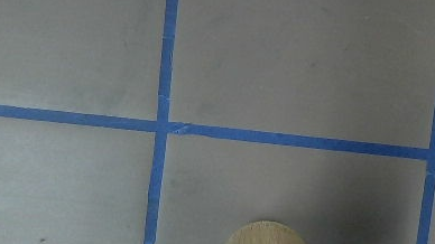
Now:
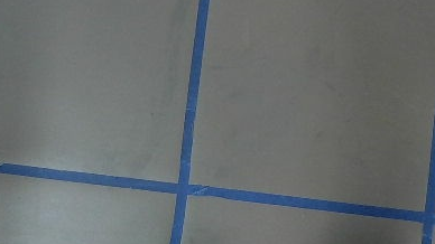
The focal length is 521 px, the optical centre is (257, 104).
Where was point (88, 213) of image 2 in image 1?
[56, 154]
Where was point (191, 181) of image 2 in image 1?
[171, 119]
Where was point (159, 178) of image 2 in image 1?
[135, 115]
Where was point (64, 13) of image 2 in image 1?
out of view
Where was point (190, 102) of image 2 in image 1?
[167, 29]
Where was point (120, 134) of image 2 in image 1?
[89, 67]
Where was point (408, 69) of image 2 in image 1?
out of view
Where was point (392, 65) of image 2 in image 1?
out of view
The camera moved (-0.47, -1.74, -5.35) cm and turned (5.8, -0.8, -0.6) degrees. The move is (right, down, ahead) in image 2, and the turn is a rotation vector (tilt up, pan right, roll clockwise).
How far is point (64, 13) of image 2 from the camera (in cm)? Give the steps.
Same point in image 1: out of view, so can't triangulate
Estimated depth ≈ 50.0 cm
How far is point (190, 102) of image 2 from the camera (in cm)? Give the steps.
Same point in image 1: (167, 29)
Lens distortion: small
Corrected for the turn = (167, 29) rotated by (-5.8, 0.8, 0.6) degrees = (176, 81)
Shift in y = 81 - 102 = -21 px
Pixels from centre = 81 - 104 = -23 px
Depth = (focal length × move down - pixels from centre × move ahead) / shift = (521 × (-1.74) - (-23) × (-5.35)) / (-21) = (-906.54 - 123.05) / (-21) = -1029.59 / (-21) = 49.0 cm
